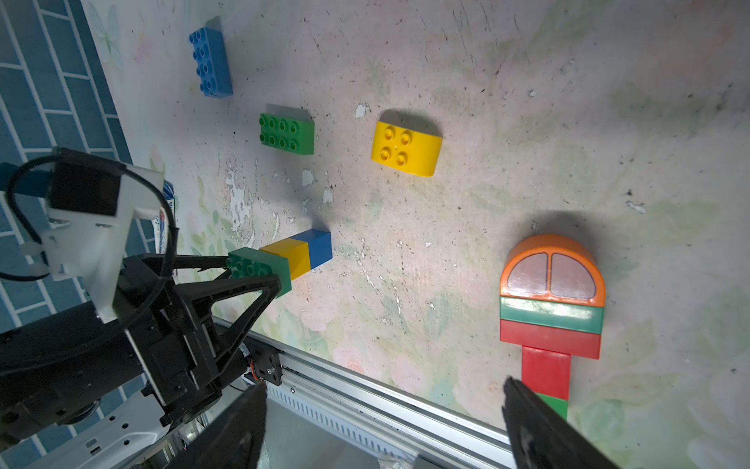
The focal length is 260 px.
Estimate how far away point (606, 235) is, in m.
0.18
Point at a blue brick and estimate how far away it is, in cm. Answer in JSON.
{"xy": [207, 40], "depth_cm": 31.2}
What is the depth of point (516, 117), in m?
0.19
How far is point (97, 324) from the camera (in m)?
0.15
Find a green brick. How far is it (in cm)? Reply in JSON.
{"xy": [285, 134], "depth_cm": 28.5}
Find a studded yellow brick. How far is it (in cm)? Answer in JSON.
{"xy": [407, 150], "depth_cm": 22.1}
